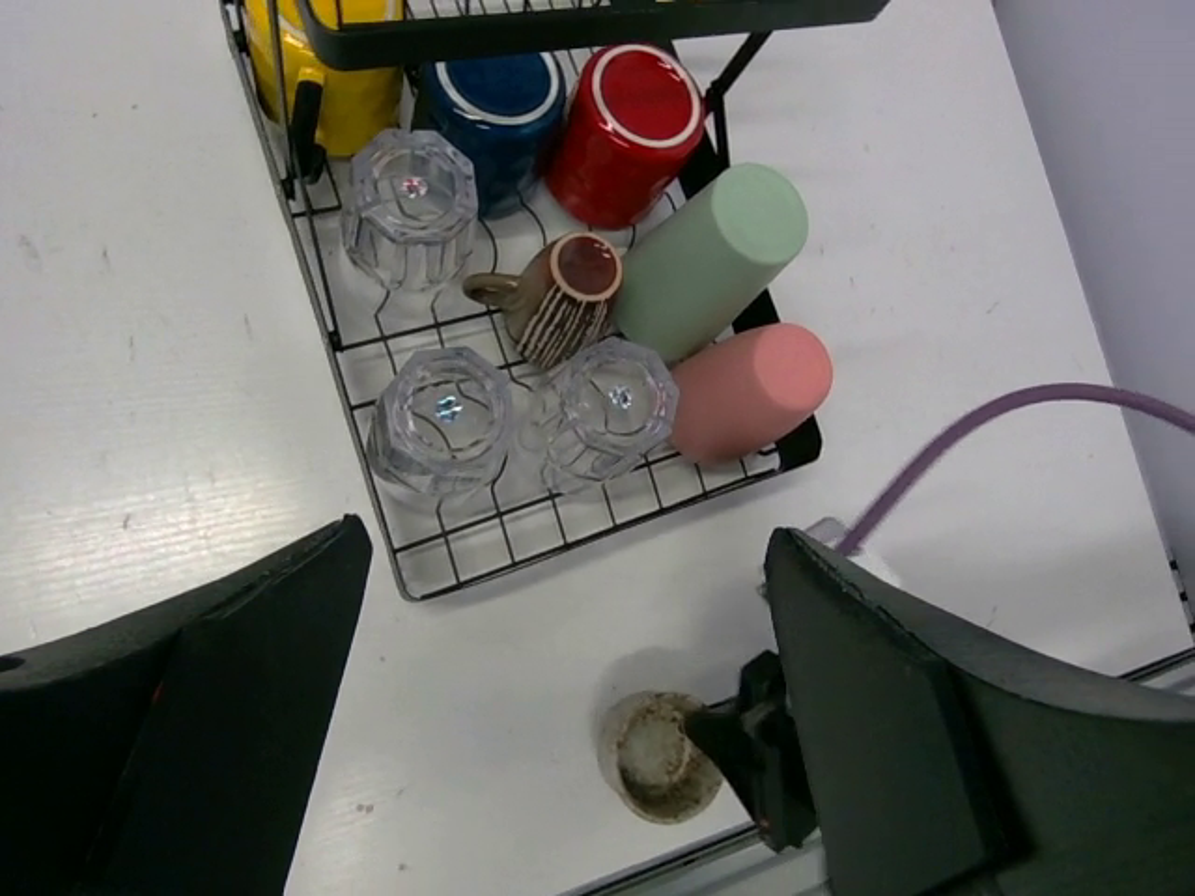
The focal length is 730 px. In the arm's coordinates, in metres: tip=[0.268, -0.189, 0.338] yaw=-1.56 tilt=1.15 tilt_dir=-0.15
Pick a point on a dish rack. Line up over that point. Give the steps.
Dish rack: pixel (512, 527)
Spot straight below the gripper: (405, 598)
Gap right in the image ≈ 0.065 m
Gap up in the image ≈ 0.047 m
Image right, in the arm's axes = (cos(yaw), sin(yaw)) = (cos(-1.56), sin(-1.56)) = (0.011, -1.000)
Image up, in the arm's axes = (-sin(yaw), cos(yaw)) = (1.000, 0.011)
Move = gap right × image right + gap up × image up = 0.065 × (0.011, -1.000) + 0.047 × (1.000, 0.011) = (0.048, -0.064) m
Target = tip + move = (0.268, -0.189) + (0.048, -0.064) = (0.316, -0.253) m
Distance to move = √(0.048² + (-0.064)²) = 0.080 m
Lined up before moving (within 0.02 m)? 0.080 ≥ 0.02, so no
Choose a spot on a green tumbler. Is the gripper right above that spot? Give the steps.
Green tumbler: pixel (699, 269)
Spot straight below the gripper: (405, 598)
Gap right in the image ≈ 0.135 m
Gap up in the image ≈ 0.182 m
Image right, in the arm's axes = (cos(yaw), sin(yaw)) = (cos(-1.56), sin(-1.56)) = (0.011, -1.000)
Image up, in the arm's axes = (-sin(yaw), cos(yaw)) = (1.000, 0.011)
Move = gap right × image right + gap up × image up = 0.135 × (0.011, -1.000) + 0.182 × (1.000, 0.011) = (0.183, -0.133) m
Target = tip + move = (0.268, -0.189) + (0.183, -0.133) = (0.451, -0.322) m
Distance to move = √(0.183² + (-0.133)²) = 0.226 m
Lined up (within 0.02 m)? 0.226 ≥ 0.02, so no
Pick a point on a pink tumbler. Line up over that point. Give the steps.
Pink tumbler: pixel (757, 383)
Spot straight below the gripper: (405, 598)
Gap right in the image ≈ 0.169 m
Gap up in the image ≈ 0.118 m
Image right, in the arm's axes = (cos(yaw), sin(yaw)) = (cos(-1.56), sin(-1.56)) = (0.011, -1.000)
Image up, in the arm's axes = (-sin(yaw), cos(yaw)) = (1.000, 0.011)
Move = gap right × image right + gap up × image up = 0.169 × (0.011, -1.000) + 0.118 × (1.000, 0.011) = (0.120, -0.168) m
Target = tip + move = (0.268, -0.189) + (0.120, -0.168) = (0.388, -0.357) m
Distance to move = √(0.120² + (-0.168)²) = 0.206 m
Lined up before moving (within 0.02 m)? 0.206 ≥ 0.02, so no
